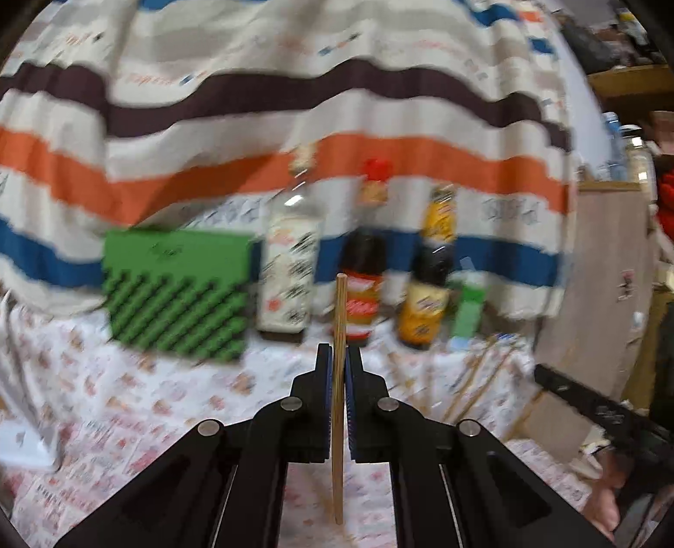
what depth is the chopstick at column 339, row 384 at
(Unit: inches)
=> The depth is 4 inches.
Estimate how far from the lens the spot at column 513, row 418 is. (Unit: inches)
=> 16 inches, roughly.
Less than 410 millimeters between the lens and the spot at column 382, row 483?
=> Yes
